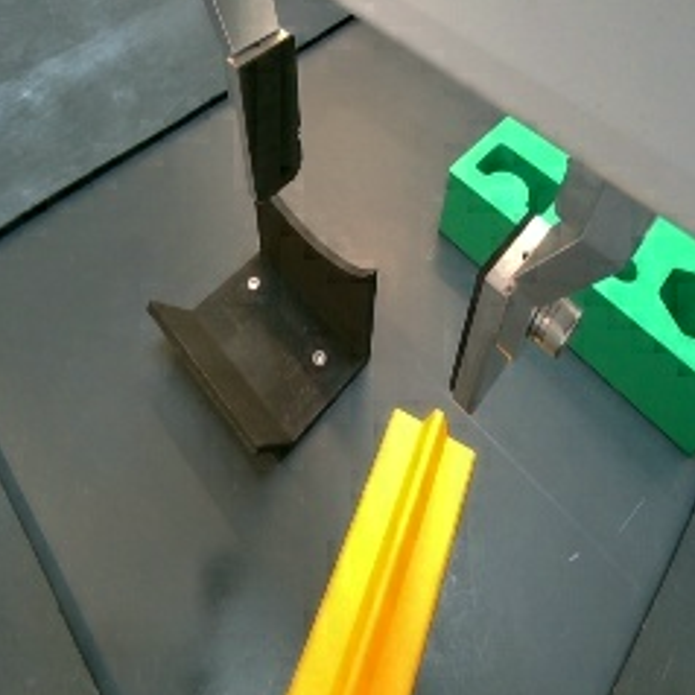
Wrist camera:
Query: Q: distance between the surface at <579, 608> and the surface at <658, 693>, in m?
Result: around 0.046 m
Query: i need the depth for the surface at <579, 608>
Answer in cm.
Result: around 26.9 cm
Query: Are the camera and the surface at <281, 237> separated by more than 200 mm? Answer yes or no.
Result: yes
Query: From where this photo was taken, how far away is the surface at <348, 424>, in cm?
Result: around 32.0 cm
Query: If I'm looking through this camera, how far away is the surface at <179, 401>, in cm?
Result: around 32.4 cm
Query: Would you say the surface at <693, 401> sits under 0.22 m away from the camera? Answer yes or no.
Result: no
